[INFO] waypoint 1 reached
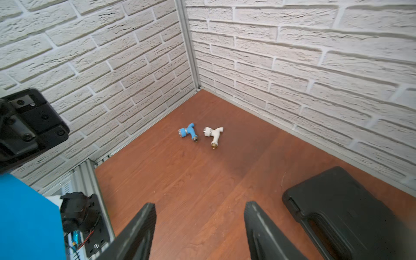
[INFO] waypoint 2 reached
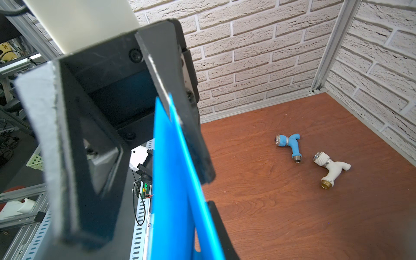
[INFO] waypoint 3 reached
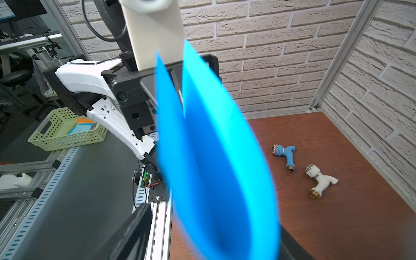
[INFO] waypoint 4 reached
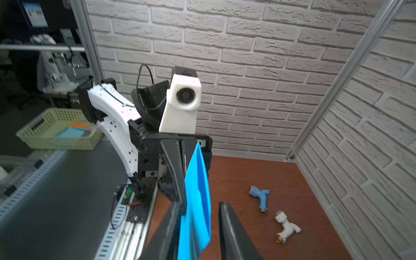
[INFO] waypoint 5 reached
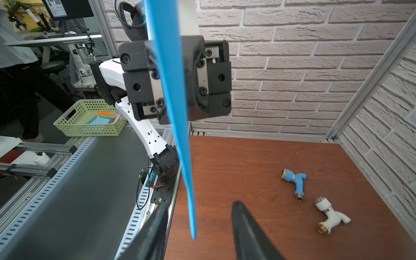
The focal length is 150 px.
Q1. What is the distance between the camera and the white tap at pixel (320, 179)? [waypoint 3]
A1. The camera is 47.2 cm from the white tap at pixel (320, 179).

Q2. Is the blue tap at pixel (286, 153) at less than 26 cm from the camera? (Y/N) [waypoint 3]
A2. N

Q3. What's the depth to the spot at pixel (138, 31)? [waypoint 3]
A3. Approximately 12.2 cm.

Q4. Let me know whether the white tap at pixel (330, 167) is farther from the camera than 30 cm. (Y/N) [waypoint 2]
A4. Y

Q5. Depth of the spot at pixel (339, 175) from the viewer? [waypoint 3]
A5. 49.7 cm.

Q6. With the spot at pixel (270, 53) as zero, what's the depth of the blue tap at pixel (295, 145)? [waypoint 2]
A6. -9.1 cm, approximately.

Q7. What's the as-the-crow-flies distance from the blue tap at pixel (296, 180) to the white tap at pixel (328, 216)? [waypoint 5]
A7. Roughly 11.8 cm in a straight line.

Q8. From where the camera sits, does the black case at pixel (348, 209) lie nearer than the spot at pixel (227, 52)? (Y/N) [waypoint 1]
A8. Y

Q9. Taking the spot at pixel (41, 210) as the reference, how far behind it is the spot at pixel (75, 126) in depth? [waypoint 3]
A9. Around 25.5 cm deeper.

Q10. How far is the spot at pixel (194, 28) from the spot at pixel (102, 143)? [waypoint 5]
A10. Around 75.3 cm.

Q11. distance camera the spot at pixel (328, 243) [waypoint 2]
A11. It's roughly 34.8 cm from the lens.

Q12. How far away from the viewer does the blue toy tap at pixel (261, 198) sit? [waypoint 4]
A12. Maybe 60.4 cm.

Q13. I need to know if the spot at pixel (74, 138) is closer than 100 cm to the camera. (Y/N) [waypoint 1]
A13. Y

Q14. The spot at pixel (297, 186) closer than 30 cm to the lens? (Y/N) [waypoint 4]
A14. N

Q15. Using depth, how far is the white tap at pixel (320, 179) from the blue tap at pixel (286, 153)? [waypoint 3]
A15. Close to 11.9 cm.

